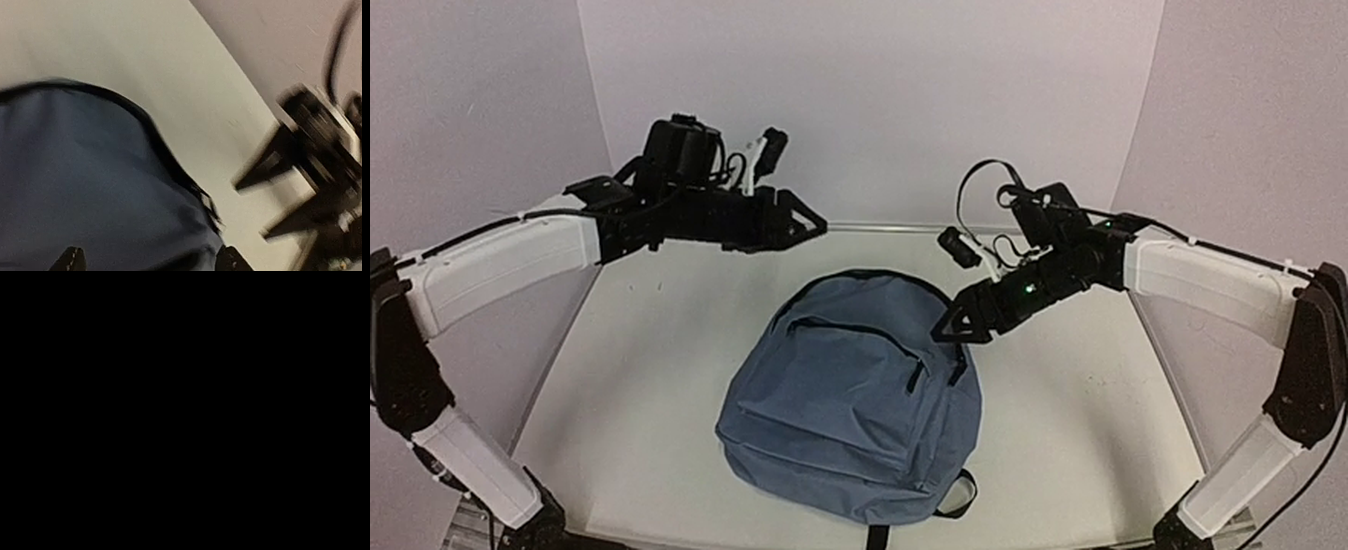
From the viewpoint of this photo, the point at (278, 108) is 75 centimetres away.
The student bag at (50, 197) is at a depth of 29 centimetres.
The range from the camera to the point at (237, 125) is 63 centimetres.
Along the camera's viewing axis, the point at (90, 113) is 33 centimetres out.
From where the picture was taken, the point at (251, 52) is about 73 centimetres away.
